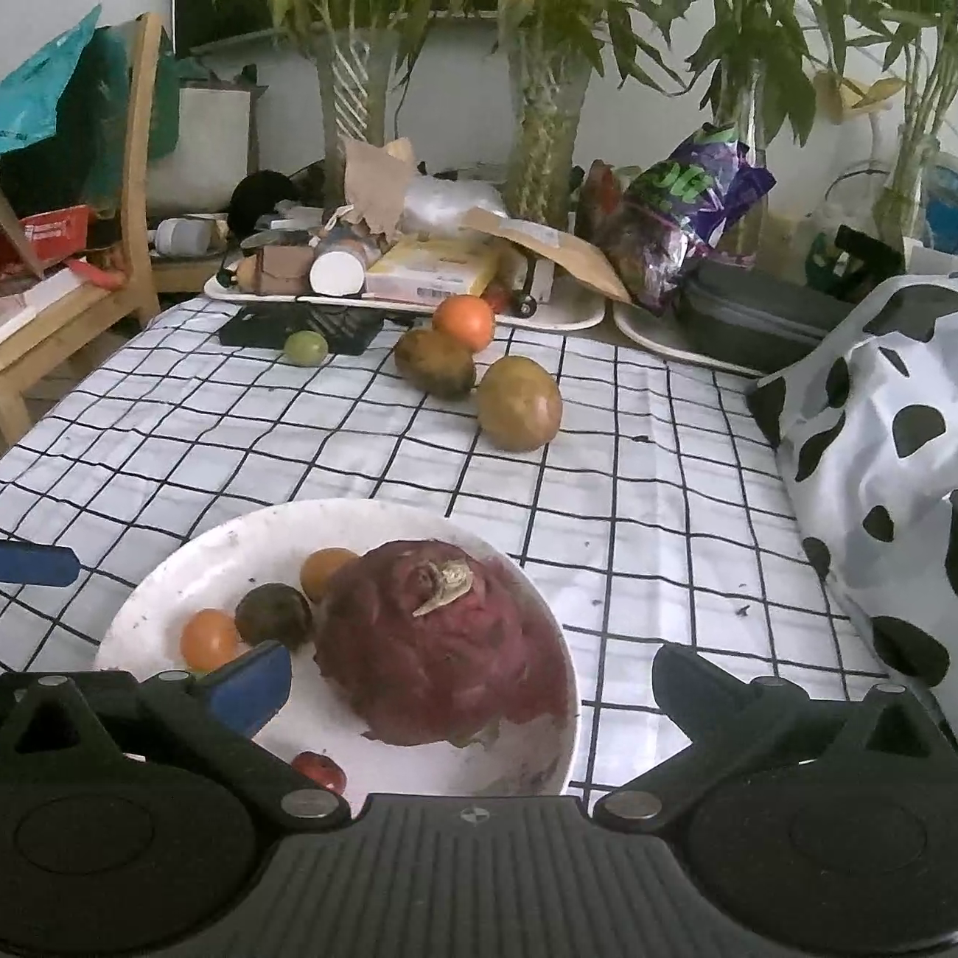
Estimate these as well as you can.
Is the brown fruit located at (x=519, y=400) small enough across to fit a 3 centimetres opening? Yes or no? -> no
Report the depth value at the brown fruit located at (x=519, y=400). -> 32.7 centimetres
